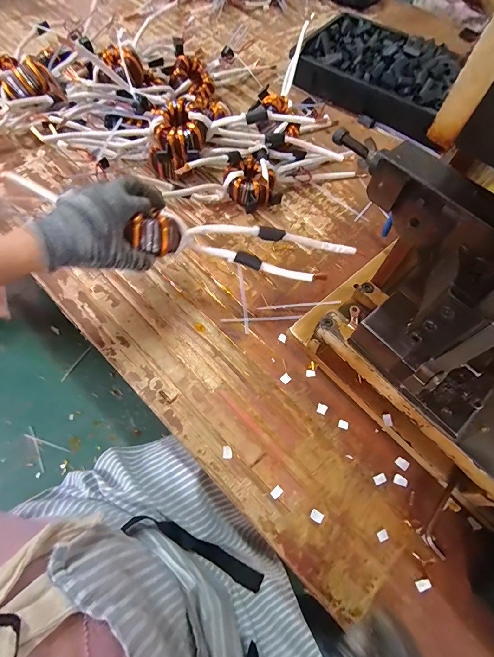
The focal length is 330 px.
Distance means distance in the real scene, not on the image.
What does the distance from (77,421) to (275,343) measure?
2.794 ft

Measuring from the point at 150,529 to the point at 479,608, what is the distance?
34.9 cm

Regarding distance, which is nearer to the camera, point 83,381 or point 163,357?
point 163,357

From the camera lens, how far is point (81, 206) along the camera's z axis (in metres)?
0.315

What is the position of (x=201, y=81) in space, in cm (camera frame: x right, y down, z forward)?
(-8.5, -45.4, 60.3)

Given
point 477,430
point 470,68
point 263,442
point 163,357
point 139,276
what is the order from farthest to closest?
point 139,276 → point 163,357 → point 263,442 → point 477,430 → point 470,68

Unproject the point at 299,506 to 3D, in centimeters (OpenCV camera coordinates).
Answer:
(5.6, 19.1, 35.1)

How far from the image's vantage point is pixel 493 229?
210 mm

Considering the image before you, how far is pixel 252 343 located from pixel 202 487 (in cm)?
20.3

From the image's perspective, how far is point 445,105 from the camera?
0.545 ft

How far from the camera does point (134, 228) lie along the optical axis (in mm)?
348

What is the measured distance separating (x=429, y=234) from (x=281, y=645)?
546 mm

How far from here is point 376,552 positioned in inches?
13.18

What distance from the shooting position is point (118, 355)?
41.5cm

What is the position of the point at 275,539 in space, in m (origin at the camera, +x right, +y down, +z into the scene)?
(0.029, 0.216, 0.335)

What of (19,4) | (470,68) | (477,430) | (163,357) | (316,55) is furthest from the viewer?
(19,4)

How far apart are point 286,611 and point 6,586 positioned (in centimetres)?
44.7

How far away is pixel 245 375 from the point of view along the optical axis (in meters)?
0.415

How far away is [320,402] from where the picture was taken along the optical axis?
1.320 feet

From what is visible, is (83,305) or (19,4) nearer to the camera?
(83,305)

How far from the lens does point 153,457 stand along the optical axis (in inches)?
18.53

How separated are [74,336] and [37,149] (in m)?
0.694
